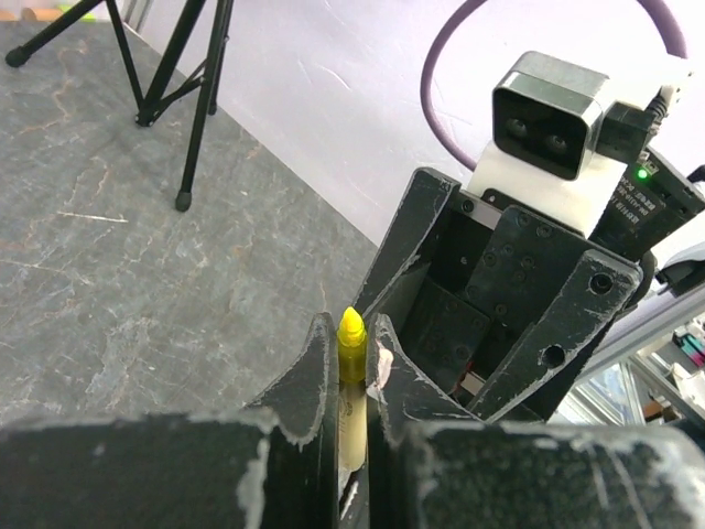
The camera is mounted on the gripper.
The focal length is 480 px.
The spot at pixel <457, 365> is how far from the camera?
Answer: approximately 227mm
How far back is the spot at pixel <696, 425> relative to the spot at pixel <567, 274>, as seen by the camera?
Answer: approximately 1042mm
Which is the far one, the spot at pixel <696, 378> or the spot at pixel <63, 103>?
Answer: the spot at pixel <696, 378>
What's the distance between the spot at pixel <63, 103> and the spot at pixel <328, 310>?
Answer: approximately 427mm
How far is the spot at pixel <696, 425> to the spot at pixel <519, 367>?
Answer: approximately 1414mm
